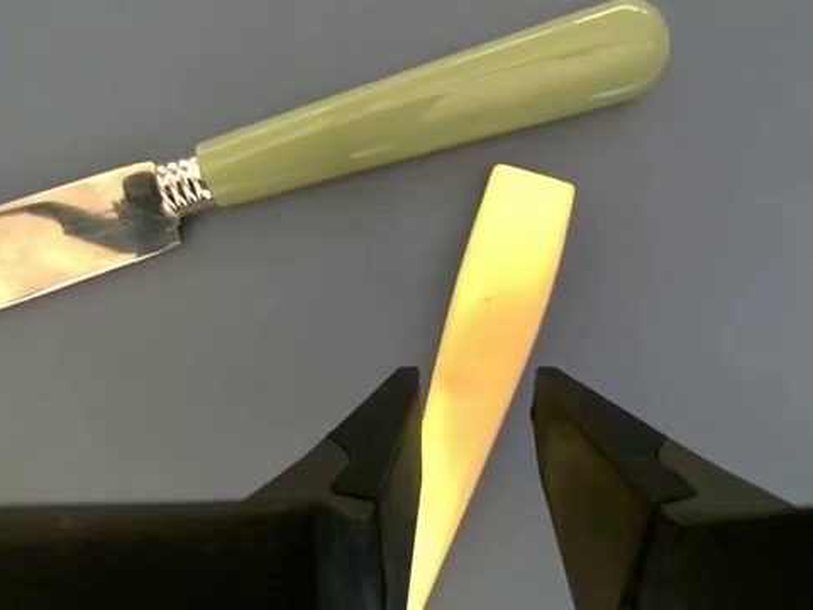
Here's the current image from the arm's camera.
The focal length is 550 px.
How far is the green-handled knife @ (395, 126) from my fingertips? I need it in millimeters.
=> 58 mm.
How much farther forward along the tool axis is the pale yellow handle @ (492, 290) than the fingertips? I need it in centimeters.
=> Close to 1.4 cm.
